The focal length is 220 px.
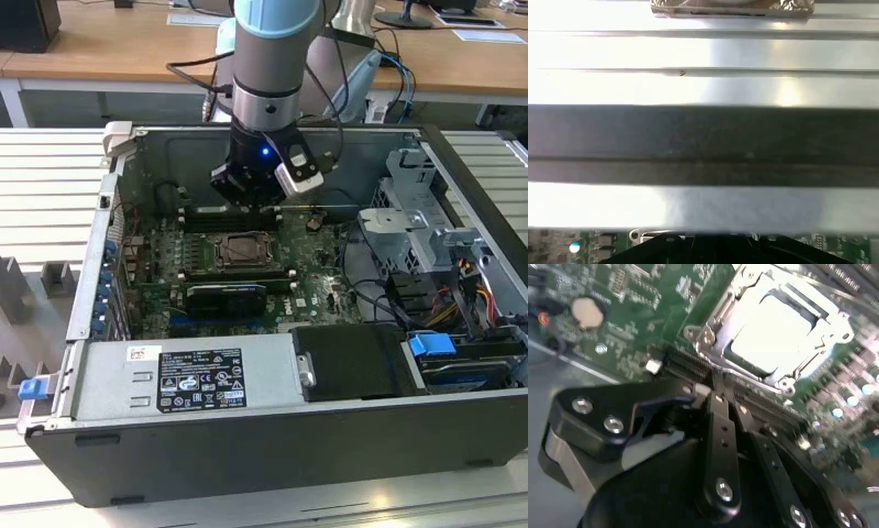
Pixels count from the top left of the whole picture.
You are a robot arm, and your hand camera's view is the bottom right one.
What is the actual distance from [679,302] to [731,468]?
0.114m

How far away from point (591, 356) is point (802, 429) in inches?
7.45

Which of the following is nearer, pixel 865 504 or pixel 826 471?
pixel 865 504

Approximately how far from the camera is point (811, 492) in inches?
3.54

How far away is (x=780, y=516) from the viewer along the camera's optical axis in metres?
0.063

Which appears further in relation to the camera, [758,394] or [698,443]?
[758,394]

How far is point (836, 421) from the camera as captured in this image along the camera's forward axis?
0.198m

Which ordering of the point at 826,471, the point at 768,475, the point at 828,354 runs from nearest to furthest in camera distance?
the point at 768,475 → the point at 828,354 → the point at 826,471

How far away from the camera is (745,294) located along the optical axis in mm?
133

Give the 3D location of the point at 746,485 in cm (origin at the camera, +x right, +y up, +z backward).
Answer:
(1.6, -3.2, -7.7)

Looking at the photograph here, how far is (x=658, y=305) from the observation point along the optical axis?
0.477 ft

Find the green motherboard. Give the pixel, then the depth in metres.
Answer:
[633,297], 0.143 metres

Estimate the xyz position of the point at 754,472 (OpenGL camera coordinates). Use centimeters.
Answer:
(2.0, -3.0, -8.5)

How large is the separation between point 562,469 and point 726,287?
0.418 ft

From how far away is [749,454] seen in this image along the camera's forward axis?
94mm

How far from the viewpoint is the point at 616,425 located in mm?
70

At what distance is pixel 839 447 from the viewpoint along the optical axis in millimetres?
218

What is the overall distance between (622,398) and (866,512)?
210 mm
